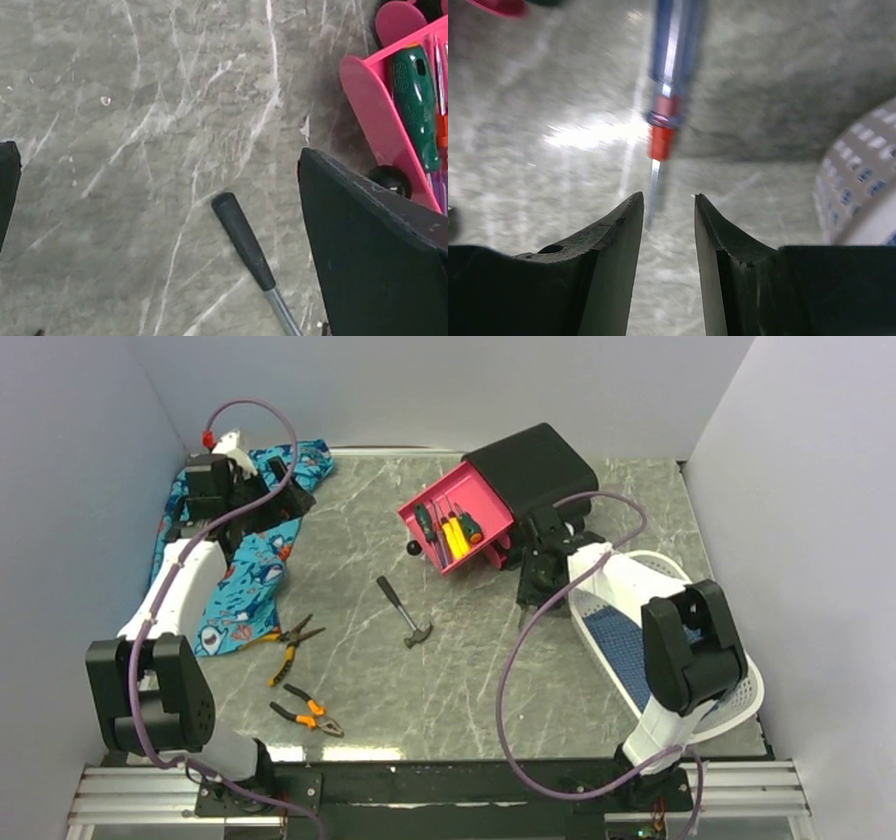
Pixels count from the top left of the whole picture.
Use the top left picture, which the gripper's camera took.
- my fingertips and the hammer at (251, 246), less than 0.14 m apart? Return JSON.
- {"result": false}
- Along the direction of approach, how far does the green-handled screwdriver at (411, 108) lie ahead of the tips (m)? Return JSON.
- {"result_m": 0.121}
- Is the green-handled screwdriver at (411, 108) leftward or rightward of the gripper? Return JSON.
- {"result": "right"}
